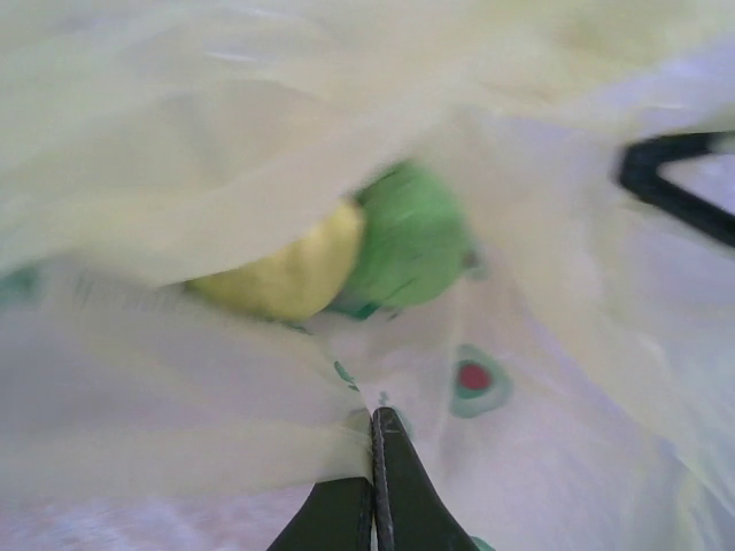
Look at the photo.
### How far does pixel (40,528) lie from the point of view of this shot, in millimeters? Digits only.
138

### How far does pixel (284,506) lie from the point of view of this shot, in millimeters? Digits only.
184

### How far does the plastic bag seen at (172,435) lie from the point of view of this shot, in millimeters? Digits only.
168

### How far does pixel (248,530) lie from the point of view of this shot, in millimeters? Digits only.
172

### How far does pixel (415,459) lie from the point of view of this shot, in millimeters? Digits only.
70

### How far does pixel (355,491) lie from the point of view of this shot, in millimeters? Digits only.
62

